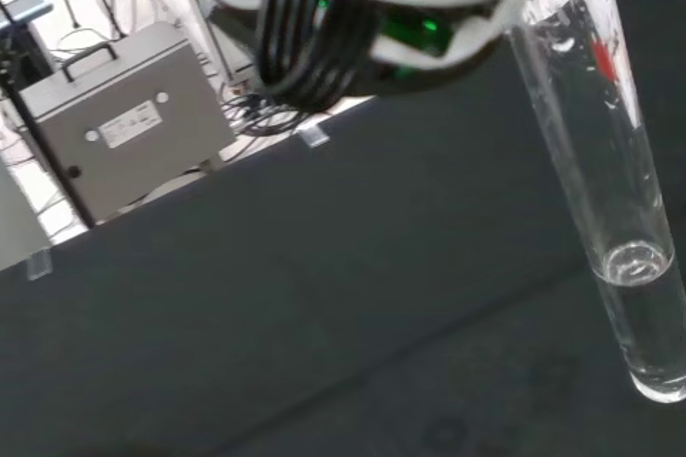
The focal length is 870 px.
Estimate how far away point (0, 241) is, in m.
1.580
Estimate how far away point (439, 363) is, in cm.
54.3
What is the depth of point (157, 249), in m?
0.740
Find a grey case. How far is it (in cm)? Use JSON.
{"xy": [130, 124], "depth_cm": 205.7}
